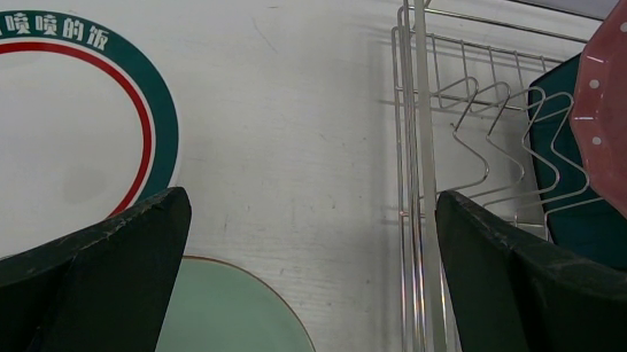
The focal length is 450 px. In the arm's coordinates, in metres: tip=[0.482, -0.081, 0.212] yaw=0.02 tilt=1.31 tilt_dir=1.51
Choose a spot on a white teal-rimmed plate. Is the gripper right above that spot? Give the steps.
White teal-rimmed plate: at (48, 133)
Spot straight below the gripper: (246, 274)
Gap right in the picture: about -0.143 m
Gap up in the picture: about 0.091 m
Picture right, in the arm's axes = (cos(yaw), sin(yaw)) = (cos(0.02), sin(0.02)) = (1.000, 0.020)
Picture up, in the arm's axes = (-sin(yaw), cos(yaw)) = (-0.020, 1.000)
Move = gap right * picture right + gap up * picture up = -0.143 * (1.000, 0.020) + 0.091 * (-0.020, 1.000) = (-0.145, 0.088) m
Goal = tip + move = (0.482, -0.081) + (-0.145, 0.088) = (0.337, 0.007) m
Distance to move = sqrt((-0.145)^2 + 0.088^2) = 0.170 m
Lined up (within 0.02 m)? 0.170 >= 0.02, so no
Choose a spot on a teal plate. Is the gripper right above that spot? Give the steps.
Teal plate: at (588, 227)
Spot straight below the gripper: (246, 274)
Gap right in the picture: about 0.252 m
Gap up in the picture: about 0.038 m
Picture right, in the arm's axes = (cos(yaw), sin(yaw)) = (cos(0.02), sin(0.02)) = (1.000, 0.020)
Picture up, in the arm's axes = (-sin(yaw), cos(yaw)) = (-0.020, 1.000)
Move = gap right * picture right + gap up * picture up = 0.252 * (1.000, 0.020) + 0.038 * (-0.020, 1.000) = (0.251, 0.043) m
Goal = tip + move = (0.482, -0.081) + (0.251, 0.043) = (0.733, -0.038) m
Distance to move = sqrt(0.251^2 + 0.043^2) = 0.255 m
Lined up (within 0.02 m)? 0.255 >= 0.02, so no
